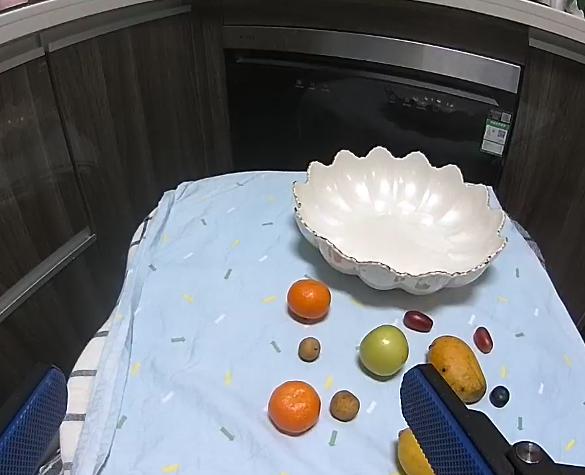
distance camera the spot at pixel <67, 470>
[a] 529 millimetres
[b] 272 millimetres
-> b
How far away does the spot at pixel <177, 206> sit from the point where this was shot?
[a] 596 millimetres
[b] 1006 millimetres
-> a
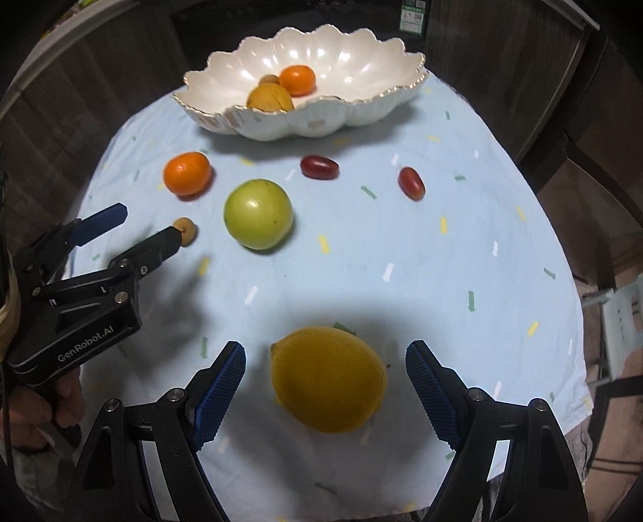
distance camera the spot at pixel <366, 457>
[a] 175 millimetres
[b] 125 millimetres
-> b
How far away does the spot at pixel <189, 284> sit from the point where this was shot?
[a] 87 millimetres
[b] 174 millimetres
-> b
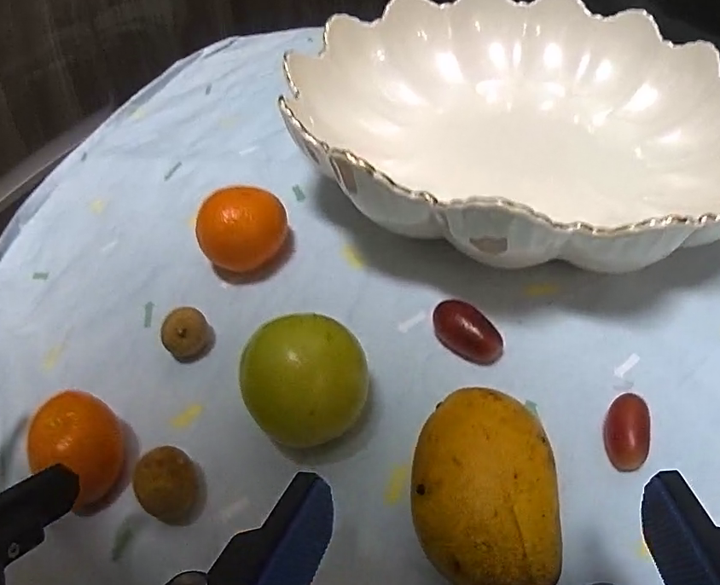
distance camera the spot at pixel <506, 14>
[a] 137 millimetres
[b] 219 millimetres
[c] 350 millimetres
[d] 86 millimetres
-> c
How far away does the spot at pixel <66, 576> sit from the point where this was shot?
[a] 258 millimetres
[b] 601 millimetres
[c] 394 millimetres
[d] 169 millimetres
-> d
